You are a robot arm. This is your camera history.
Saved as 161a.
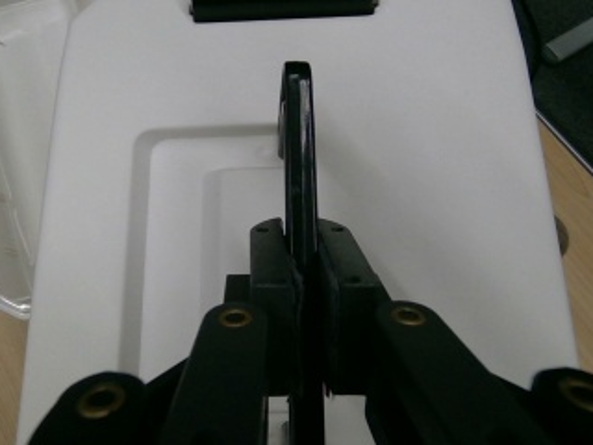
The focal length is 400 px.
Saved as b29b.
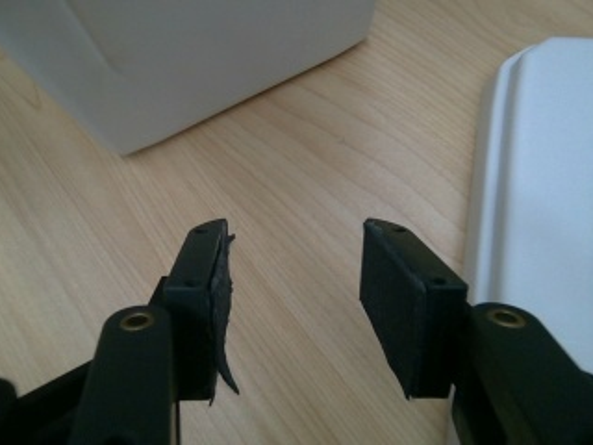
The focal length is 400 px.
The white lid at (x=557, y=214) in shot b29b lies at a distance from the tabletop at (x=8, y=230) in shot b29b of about 248 millimeters.
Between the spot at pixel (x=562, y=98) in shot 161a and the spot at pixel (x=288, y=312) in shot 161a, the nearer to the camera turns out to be the spot at pixel (x=288, y=312) in shot 161a.
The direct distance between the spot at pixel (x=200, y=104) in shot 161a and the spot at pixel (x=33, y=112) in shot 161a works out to 279 millimeters.
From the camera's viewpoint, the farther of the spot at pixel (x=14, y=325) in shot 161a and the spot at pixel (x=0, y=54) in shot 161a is the spot at pixel (x=0, y=54) in shot 161a.
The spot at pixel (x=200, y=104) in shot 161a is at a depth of 178 millimeters.
